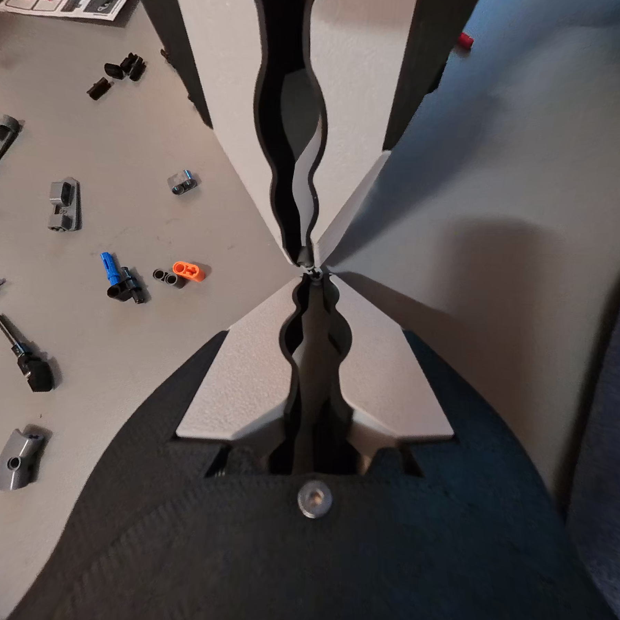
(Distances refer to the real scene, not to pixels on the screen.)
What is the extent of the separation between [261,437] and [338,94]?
0.095m

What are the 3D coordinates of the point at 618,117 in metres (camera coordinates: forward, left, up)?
(0.157, -0.183, 0.114)

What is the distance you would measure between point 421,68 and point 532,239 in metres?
0.125

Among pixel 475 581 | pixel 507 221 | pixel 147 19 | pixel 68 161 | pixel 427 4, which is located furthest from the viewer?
pixel 147 19

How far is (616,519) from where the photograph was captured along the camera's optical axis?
0.087 metres

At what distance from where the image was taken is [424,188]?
0.522 ft

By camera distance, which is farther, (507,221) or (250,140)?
(507,221)

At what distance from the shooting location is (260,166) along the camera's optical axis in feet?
0.330

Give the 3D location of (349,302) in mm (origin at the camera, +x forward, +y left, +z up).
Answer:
(109, -16, 3)

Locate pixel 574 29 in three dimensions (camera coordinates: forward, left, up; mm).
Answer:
(171, -171, 181)

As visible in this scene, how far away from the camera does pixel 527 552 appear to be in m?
0.046

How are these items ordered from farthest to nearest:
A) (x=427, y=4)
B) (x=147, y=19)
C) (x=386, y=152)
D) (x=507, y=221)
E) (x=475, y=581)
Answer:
(x=147, y=19) → (x=507, y=221) → (x=386, y=152) → (x=427, y=4) → (x=475, y=581)

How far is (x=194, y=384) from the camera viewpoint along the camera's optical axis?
0.251 feet

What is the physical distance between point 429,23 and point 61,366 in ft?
0.697

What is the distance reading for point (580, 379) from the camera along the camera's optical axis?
0.431 ft

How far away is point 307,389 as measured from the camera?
14.2cm

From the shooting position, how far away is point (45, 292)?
0.546 ft

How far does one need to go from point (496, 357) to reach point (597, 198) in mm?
108

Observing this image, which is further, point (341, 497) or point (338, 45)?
point (338, 45)

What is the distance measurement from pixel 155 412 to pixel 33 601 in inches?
1.28

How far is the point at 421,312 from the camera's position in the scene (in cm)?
14.5

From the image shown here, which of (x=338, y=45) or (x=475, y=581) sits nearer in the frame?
(x=475, y=581)

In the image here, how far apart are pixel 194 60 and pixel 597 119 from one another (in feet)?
0.727
